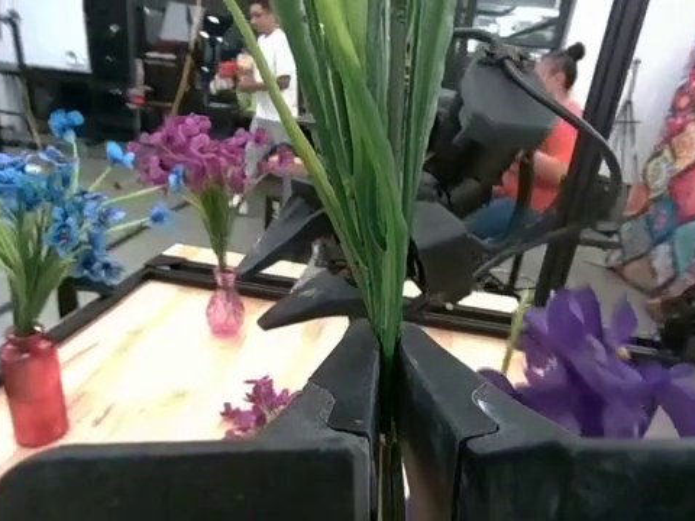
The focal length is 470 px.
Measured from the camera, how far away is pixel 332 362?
8.4 centimetres

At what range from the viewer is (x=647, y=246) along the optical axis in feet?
10.912

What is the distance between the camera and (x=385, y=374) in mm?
89

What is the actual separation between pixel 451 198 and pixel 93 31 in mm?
5108

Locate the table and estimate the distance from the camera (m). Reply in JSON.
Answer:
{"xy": [149, 384], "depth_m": 0.614}

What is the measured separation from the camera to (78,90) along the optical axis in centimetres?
449.7

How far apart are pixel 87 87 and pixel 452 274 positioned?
5.207 metres

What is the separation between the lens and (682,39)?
3.234 meters

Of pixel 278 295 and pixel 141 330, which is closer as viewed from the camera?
pixel 141 330

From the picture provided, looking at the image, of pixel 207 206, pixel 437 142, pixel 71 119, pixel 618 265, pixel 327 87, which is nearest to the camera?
pixel 327 87

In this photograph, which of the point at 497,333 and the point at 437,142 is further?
the point at 497,333

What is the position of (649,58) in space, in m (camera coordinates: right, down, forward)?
(2.243, -1.501, 3.488)

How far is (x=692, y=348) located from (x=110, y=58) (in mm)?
5020

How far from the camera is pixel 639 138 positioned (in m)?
3.664

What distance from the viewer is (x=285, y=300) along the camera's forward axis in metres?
0.332

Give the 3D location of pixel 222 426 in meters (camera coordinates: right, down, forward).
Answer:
(-0.151, 0.200, 0.559)

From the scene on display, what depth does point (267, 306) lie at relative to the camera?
2.802 feet

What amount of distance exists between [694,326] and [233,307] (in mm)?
756
